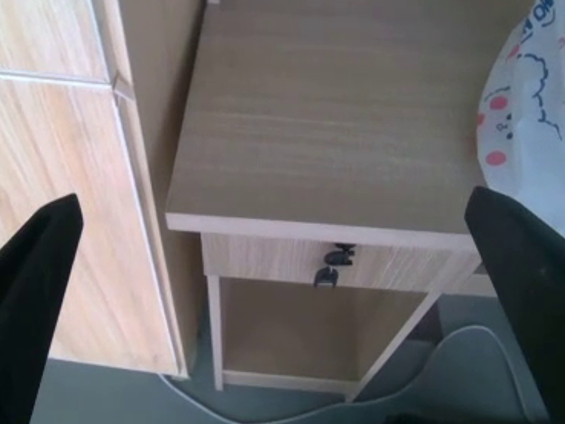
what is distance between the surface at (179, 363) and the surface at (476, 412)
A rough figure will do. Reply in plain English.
Between the surface at (179, 363) and the surface at (476, 412), the distance is 63 cm.

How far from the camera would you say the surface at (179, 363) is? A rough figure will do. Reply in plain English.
In this image, the depth of the surface at (179, 363) is roughly 94 cm.

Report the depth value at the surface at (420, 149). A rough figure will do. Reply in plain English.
Seen from the camera, the surface at (420, 149) lies at a depth of 54 cm.

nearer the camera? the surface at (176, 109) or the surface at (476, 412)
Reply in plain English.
Out of the surface at (176, 109) and the surface at (476, 412), closest to the camera is the surface at (176, 109).

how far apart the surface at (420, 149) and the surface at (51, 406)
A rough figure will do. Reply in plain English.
The vector from the surface at (420, 149) to the surface at (51, 406) has a length of 92 cm.

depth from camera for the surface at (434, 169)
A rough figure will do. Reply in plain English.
The estimated depth of the surface at (434, 169) from the camera is 53 cm.

